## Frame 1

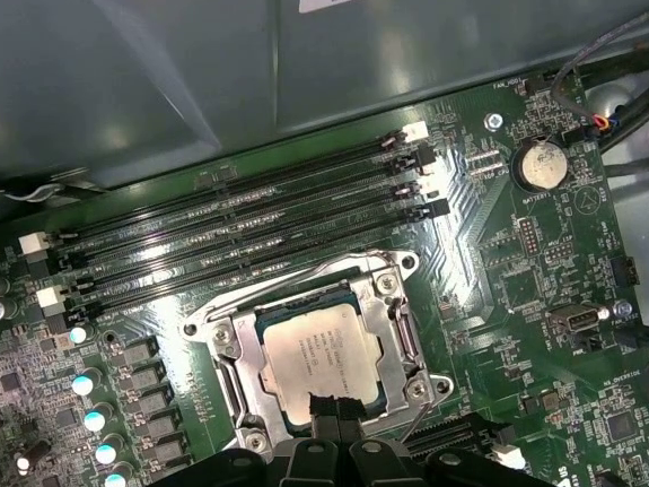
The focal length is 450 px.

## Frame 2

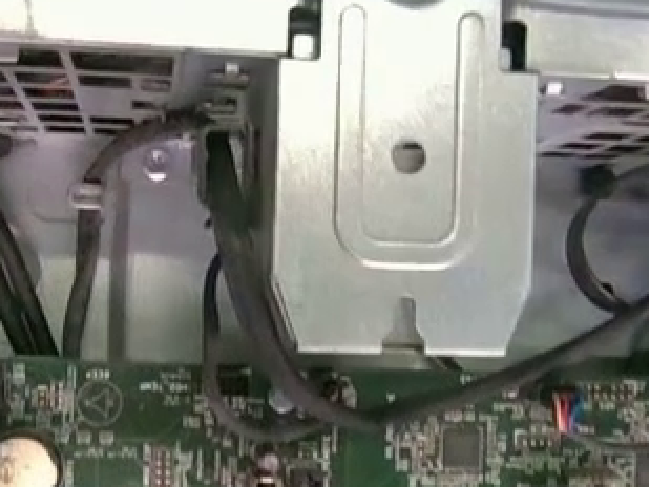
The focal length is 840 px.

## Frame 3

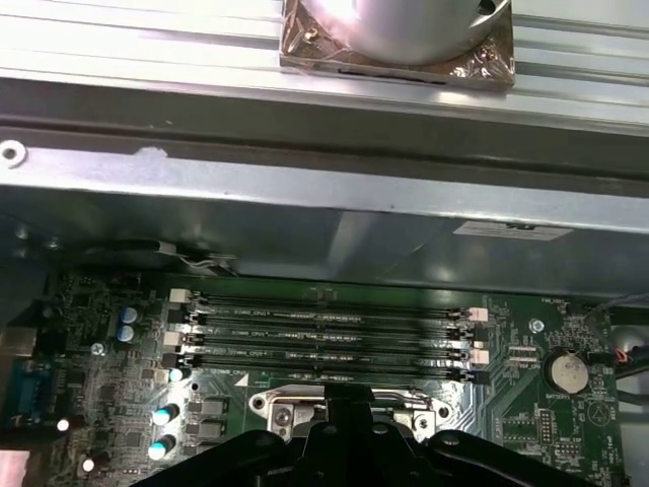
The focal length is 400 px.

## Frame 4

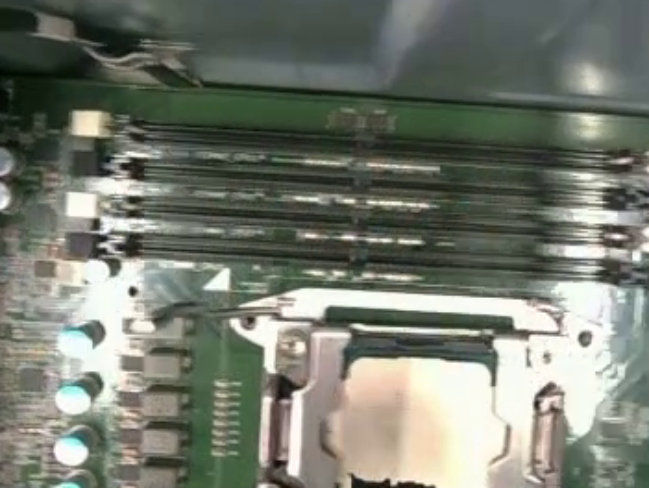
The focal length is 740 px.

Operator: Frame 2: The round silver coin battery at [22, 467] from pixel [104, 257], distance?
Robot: 65 millimeters
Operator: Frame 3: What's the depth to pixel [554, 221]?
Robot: 71 millimeters
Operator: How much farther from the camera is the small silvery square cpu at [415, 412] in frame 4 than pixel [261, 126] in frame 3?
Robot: 130 millimeters
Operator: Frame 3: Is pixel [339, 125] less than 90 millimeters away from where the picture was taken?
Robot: yes
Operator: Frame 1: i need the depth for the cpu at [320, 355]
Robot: 181 millimeters
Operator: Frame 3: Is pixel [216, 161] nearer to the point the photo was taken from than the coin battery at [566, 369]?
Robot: yes
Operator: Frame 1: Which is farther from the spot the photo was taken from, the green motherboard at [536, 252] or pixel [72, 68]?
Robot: the green motherboard at [536, 252]
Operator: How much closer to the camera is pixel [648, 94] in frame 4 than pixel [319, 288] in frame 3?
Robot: 44 millimeters
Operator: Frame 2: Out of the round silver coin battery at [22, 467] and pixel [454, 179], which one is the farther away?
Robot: the round silver coin battery at [22, 467]
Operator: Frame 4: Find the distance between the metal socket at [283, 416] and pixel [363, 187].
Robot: 67 millimeters
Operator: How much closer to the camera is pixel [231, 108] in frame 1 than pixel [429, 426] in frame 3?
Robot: 73 millimeters
